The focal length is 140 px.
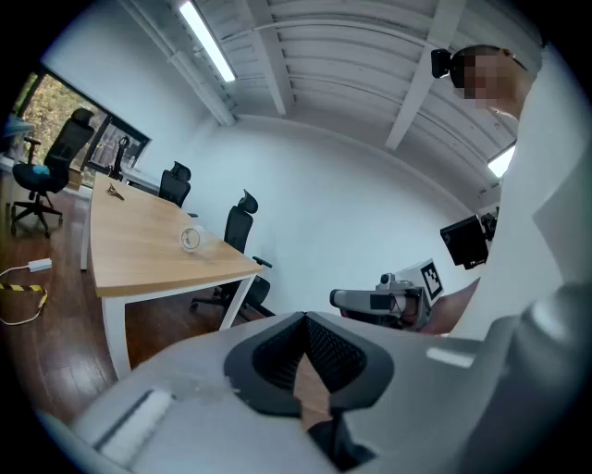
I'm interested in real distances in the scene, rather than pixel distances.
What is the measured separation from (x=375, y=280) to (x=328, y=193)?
116.3cm

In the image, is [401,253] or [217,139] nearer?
[401,253]

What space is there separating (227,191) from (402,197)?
7.770 ft

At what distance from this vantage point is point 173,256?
37.6 cm

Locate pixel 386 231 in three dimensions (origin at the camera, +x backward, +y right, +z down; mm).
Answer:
(-1473, 1021, -80)

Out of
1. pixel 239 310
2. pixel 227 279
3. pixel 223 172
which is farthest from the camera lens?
pixel 223 172

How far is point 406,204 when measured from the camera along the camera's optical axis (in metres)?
1.46

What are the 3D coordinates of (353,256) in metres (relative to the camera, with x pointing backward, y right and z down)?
(-1.502, 0.621, 0.204)

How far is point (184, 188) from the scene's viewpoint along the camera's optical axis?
4.256 ft

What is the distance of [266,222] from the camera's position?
1.69 metres

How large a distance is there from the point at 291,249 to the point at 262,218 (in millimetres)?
538

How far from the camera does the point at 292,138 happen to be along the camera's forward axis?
1.77m

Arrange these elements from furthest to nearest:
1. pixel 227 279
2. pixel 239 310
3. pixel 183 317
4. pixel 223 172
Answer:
1. pixel 223 172
2. pixel 239 310
3. pixel 183 317
4. pixel 227 279

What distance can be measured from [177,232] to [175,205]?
0.79m

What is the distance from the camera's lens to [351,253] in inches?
59.49

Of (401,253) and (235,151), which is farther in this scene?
(235,151)

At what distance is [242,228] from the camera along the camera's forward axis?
50.00 inches

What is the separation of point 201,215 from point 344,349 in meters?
2.37

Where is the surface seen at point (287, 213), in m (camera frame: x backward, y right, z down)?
(-1.665, -0.137, -0.307)

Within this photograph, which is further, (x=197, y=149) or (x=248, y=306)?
(x=197, y=149)

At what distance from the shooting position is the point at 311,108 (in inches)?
65.76

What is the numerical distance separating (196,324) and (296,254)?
1.20 metres

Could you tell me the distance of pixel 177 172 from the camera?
1.23 meters
